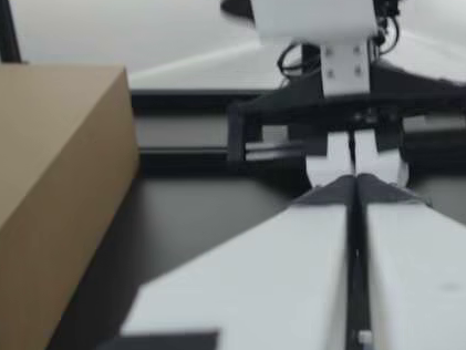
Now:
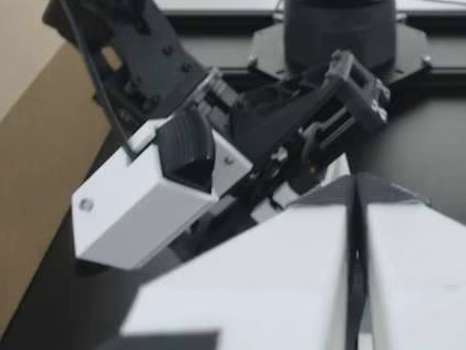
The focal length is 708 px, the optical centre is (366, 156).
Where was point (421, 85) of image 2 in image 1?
[422, 163]
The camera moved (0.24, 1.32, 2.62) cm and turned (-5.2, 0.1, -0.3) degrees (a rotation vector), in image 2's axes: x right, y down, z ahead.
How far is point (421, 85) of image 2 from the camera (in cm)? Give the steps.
Match in image 1: (422, 163)
Lens distortion: small
Corrected for the turn = (422, 163) rotated by (5.2, -0.1, 0.3) degrees = (421, 99)
Disparity in y = 99 - 85 = 14 px
Pixels from centre = 99 - 156 = -57 px
Depth = (focal length * move down - pixels from centre * move ahead) / disparity = (708 * 1.32 - (-57) * 2.62) / 14 = (934.56 - (-149.34)) / 14 = 1083.9 / 14 = 77.4 cm
